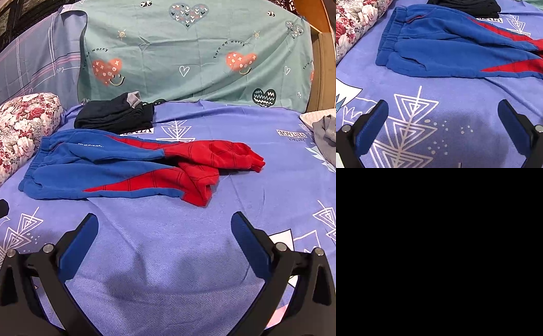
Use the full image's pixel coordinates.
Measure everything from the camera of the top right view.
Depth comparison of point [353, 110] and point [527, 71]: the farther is point [527, 71].
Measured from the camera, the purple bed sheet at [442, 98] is 9.9 inches away.
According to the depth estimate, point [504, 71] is 10.8 inches from the camera.
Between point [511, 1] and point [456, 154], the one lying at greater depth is point [511, 1].
